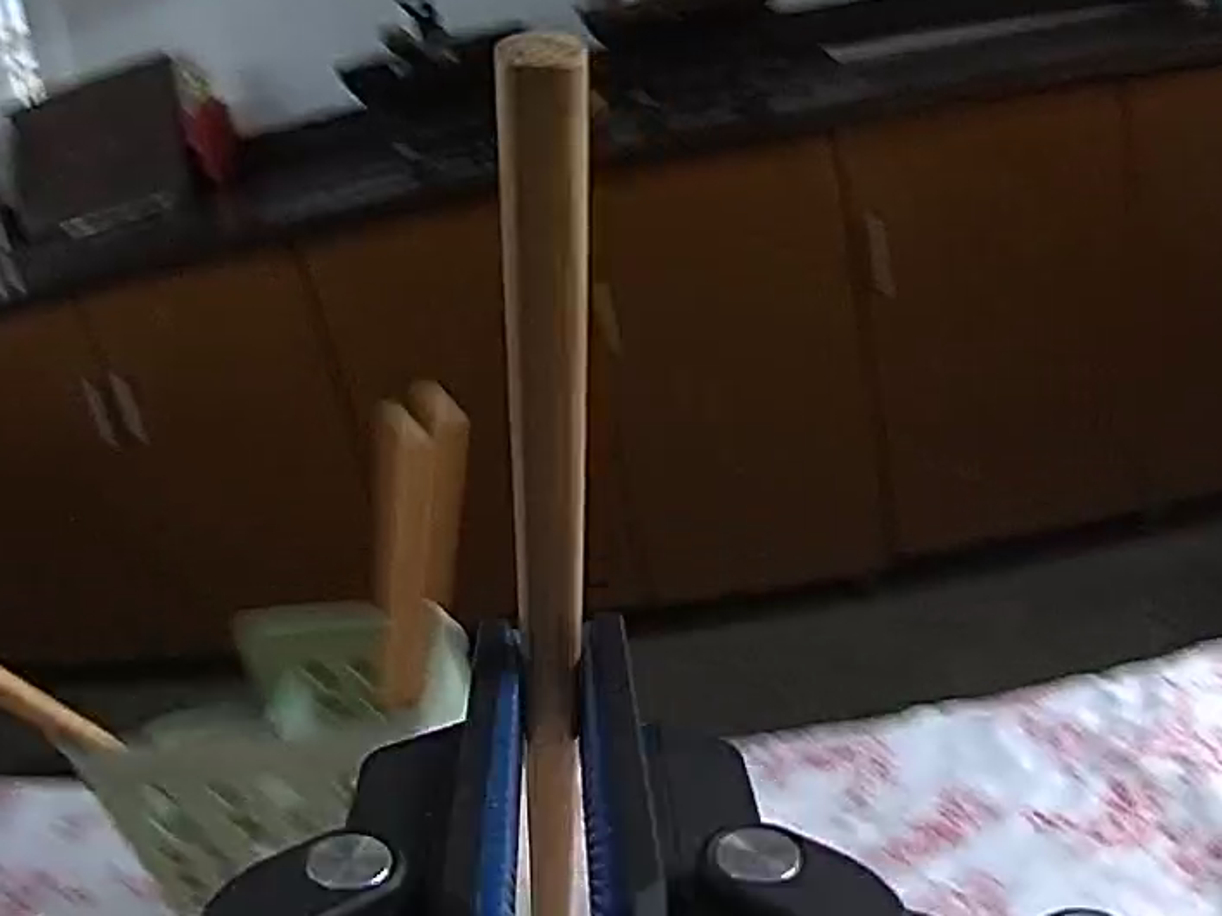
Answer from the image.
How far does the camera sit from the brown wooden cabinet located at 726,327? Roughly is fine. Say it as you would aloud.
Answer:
One hundred forty-four centimetres.
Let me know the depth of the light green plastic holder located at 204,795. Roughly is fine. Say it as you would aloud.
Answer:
Thirty-one centimetres.
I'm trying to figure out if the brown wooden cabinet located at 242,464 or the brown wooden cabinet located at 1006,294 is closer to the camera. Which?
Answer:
The brown wooden cabinet located at 1006,294.
